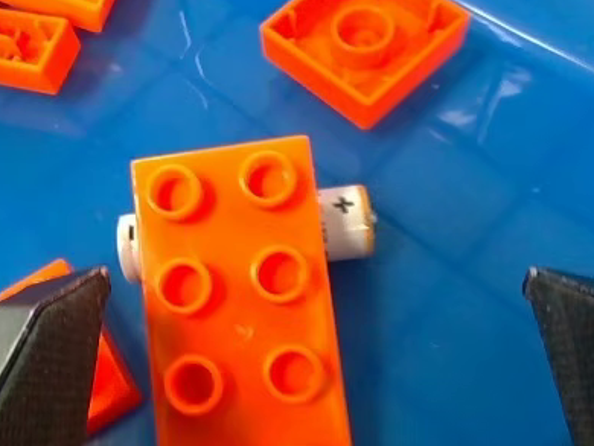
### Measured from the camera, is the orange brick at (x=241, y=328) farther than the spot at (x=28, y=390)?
yes

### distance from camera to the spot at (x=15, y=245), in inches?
approx. 5.0 in

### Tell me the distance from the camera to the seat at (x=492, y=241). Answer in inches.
I can't find the seat in this picture.

